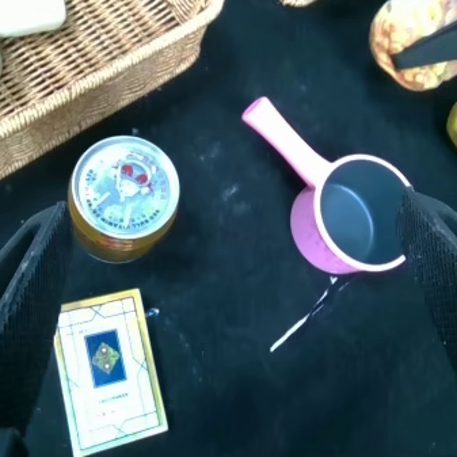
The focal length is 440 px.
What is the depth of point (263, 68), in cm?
38.0
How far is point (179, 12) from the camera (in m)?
0.355
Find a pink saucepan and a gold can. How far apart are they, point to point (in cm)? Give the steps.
Pink saucepan: pixel (347, 205), depth ≈ 36.9 cm
Gold can: pixel (124, 185), depth ≈ 24.6 cm
Offset across the image ≈ 16.7 cm
Depth offset = 36.9 - 24.6 = 12.3 cm
Distance = sqrt(offset across the image^2 + depth offset^2) = sqrt(16.7^2 + 12.3^2) = 20.7 cm
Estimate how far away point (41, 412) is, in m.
0.287
